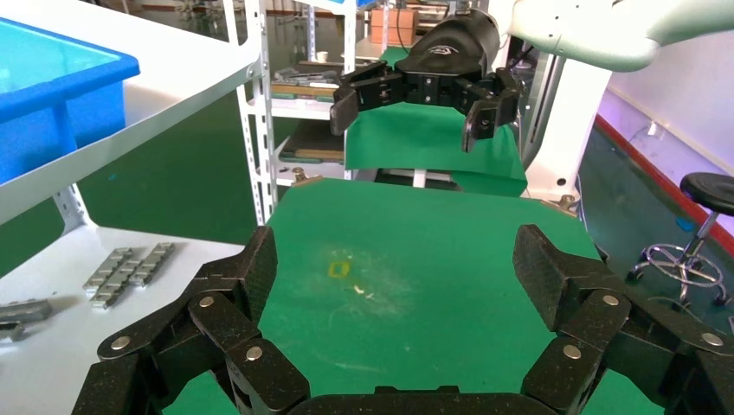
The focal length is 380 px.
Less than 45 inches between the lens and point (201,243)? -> Yep
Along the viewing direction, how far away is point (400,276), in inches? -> 23.4
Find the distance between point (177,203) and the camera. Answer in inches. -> 90.1
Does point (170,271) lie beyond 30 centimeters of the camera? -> Yep
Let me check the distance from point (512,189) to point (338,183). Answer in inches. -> 32.7
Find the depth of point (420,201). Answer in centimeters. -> 78.5
